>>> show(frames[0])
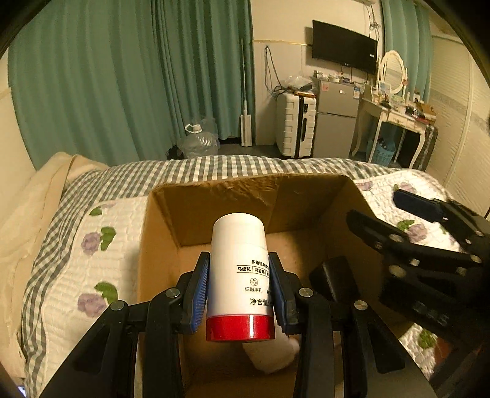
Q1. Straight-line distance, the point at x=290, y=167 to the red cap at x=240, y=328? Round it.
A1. roughly 0.33 m

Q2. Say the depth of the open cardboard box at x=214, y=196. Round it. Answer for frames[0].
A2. roughly 0.18 m

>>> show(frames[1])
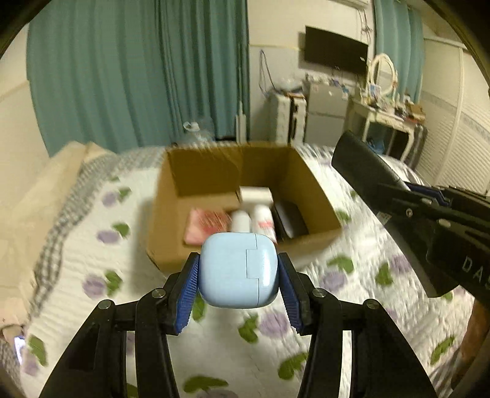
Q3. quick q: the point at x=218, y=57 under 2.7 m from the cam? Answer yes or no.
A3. yes

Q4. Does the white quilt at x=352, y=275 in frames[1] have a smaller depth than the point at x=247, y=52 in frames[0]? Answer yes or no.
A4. yes

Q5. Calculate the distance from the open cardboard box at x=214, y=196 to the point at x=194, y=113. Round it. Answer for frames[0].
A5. roughly 1.97 m

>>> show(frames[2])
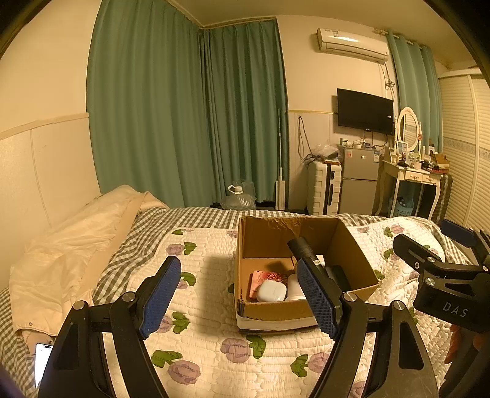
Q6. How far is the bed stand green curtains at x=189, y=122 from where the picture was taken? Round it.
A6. roughly 1.63 m

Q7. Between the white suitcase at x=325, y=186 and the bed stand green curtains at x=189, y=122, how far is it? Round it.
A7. roughly 1.40 m

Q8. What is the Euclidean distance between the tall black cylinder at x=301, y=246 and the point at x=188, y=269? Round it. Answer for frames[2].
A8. roughly 0.23 m

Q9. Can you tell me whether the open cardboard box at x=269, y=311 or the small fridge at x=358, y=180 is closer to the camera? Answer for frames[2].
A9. the open cardboard box

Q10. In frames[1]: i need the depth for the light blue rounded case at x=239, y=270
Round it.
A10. roughly 0.10 m

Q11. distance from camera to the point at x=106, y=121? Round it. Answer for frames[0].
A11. roughly 0.88 m

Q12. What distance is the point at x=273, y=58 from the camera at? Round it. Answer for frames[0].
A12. roughly 1.33 m

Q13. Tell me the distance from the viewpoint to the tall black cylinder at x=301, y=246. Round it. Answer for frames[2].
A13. roughly 0.33 m

